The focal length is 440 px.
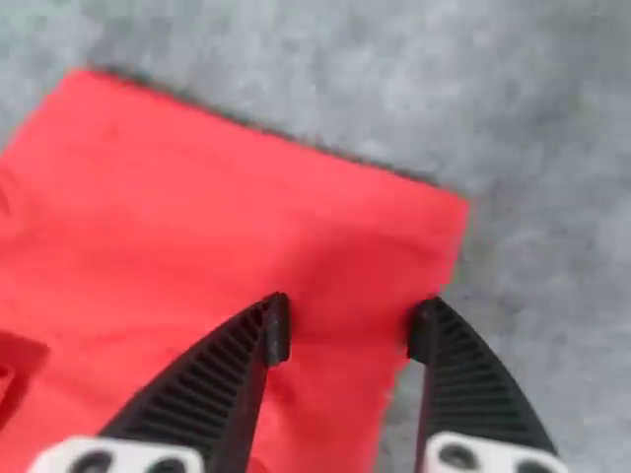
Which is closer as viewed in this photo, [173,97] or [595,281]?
[173,97]

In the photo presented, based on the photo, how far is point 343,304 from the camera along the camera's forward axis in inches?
4.89

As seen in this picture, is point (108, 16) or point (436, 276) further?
point (436, 276)

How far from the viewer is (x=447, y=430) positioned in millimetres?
79

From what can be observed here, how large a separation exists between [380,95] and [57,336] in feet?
0.343

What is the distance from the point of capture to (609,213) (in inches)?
5.08

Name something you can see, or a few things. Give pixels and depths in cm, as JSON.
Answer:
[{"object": "red shirt", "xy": [197, 228], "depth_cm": 11.5}]

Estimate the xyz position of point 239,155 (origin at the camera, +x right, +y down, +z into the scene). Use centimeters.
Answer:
(-2.1, -2.1, 11.1)

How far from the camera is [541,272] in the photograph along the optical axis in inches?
5.19

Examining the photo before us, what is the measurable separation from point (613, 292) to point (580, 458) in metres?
0.062

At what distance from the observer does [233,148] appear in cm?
11.0

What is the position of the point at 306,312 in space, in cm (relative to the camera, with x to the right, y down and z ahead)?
(-0.5, 2.1, 12.5)

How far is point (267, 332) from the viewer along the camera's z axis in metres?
0.111

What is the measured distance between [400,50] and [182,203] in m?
0.067

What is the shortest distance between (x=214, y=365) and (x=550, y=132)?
10.5 centimetres

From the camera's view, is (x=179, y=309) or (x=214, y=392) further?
(x=179, y=309)

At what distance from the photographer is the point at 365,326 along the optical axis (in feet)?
0.413

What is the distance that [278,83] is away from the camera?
110 mm
